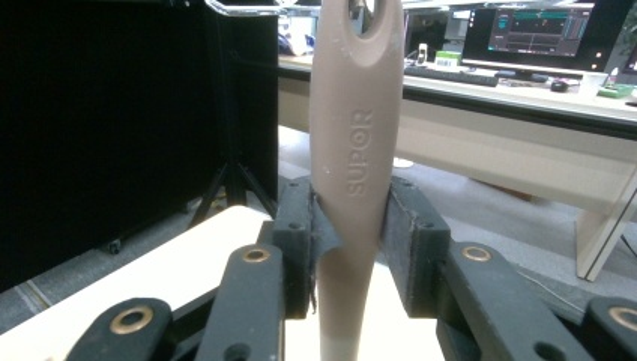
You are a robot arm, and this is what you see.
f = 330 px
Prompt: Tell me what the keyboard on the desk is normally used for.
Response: Typing on a computer

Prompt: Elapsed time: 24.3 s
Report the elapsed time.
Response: 24.3 s

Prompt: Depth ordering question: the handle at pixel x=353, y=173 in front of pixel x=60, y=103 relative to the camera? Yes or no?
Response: Yes.

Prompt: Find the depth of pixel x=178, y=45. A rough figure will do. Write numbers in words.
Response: One thousand two hundred seventeen millimetres.

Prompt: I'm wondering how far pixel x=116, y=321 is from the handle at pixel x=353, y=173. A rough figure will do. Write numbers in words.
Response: Sixty-one millimetres.

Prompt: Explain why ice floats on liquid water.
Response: Ice floats because it is less dense than liquid water.

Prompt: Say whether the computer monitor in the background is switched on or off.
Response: The monitor is switched on.

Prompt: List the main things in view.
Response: A beige utensil handle held between dark gripper fingers, a white tabletop, a black panel, and a desk with a monitor, keyboard and mouse.

